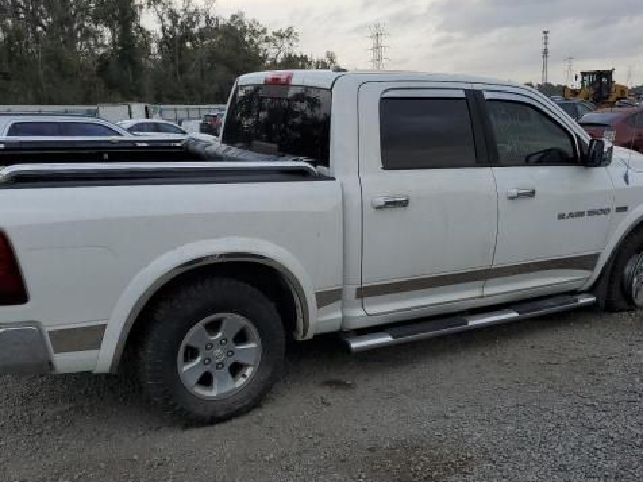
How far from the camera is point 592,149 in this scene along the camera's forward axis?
4.74 m

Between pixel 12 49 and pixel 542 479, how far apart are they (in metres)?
61.6

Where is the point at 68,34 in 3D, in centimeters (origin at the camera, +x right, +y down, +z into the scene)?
(-2206, -1799, 5826)

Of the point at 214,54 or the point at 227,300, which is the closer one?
the point at 227,300

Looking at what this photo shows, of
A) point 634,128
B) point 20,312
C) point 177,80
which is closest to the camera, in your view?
point 20,312

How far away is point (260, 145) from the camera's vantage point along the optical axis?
4.65 metres

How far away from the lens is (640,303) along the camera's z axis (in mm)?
5535

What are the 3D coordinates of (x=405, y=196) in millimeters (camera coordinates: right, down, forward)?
(508, -268, 4000)

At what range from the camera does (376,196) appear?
3.90m

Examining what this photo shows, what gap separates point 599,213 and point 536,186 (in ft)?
2.35

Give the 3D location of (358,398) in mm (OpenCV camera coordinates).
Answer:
(227, 968, 4044)

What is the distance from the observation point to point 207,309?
11.5ft

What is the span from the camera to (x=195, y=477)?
3217 millimetres

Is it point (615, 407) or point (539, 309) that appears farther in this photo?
point (539, 309)

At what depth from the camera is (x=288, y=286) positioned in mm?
3809

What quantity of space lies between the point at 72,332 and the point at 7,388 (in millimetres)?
1382

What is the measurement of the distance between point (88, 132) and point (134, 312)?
25.6ft

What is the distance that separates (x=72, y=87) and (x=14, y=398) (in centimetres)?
5743

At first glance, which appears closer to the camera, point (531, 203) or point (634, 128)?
point (531, 203)

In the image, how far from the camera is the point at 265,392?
3.83 meters

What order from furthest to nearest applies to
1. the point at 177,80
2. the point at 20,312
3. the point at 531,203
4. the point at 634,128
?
the point at 177,80 → the point at 634,128 → the point at 531,203 → the point at 20,312

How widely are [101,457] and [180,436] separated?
0.41 m

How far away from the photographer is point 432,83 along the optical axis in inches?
169
